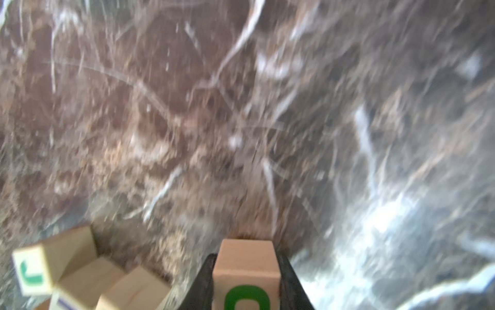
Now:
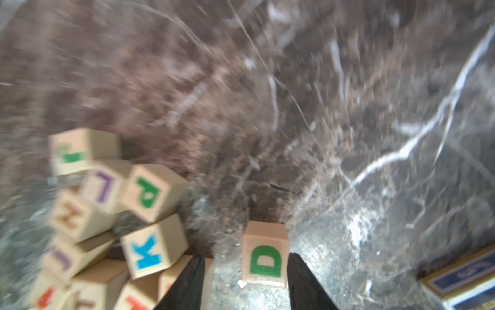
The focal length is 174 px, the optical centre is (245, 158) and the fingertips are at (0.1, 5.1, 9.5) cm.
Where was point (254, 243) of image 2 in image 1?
out of view
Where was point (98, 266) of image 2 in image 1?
out of view
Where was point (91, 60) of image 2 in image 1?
[53, 138]
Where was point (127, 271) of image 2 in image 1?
out of view
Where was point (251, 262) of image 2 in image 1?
out of view
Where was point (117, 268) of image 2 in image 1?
out of view
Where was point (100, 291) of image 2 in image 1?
out of view
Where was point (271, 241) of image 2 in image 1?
out of view
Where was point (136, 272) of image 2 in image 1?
out of view
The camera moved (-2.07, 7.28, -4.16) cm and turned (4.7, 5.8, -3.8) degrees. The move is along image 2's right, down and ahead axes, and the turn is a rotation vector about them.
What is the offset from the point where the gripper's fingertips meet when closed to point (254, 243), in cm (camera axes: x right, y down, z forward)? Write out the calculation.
Match in image 1: out of view, so can't triangulate
Estimated depth ≈ 11.4 cm
Right of the camera ≈ 0.6 cm
Down from the camera ≈ 5.2 cm
From the fingertips = (right, down, depth) − fingertips = (0.6, 5.2, 11.4) − (0.1, 5.1, 9.5) = (0.5, 0.1, 1.9) cm
Is that point where the fingertips would close? no
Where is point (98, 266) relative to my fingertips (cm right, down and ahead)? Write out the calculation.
Match in image 1: out of view, so can't triangulate
Estimated depth ≈ 14.6 cm
Right of the camera ≈ -12.4 cm
Down from the camera ≈ 8.4 cm
From the fingertips = (right, down, depth) − fingertips = (-12.4, 8.4, 14.6) − (0.1, 5.1, 9.5) = (-12.5, 3.3, 5.1) cm
Is that point where the fingertips would close? no
